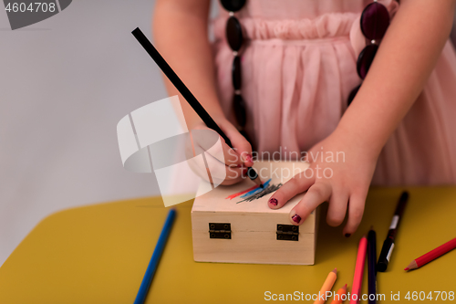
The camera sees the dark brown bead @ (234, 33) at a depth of 63.0cm.
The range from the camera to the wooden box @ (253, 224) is 49.6cm.
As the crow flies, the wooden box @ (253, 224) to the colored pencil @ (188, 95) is 11.2cm.
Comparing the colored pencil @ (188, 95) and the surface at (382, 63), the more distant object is the surface at (382, 63).
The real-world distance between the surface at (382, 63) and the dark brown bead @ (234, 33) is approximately 15.2cm.
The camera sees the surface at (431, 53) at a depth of 56.0cm.
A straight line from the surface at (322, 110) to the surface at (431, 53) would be 12.0cm long.
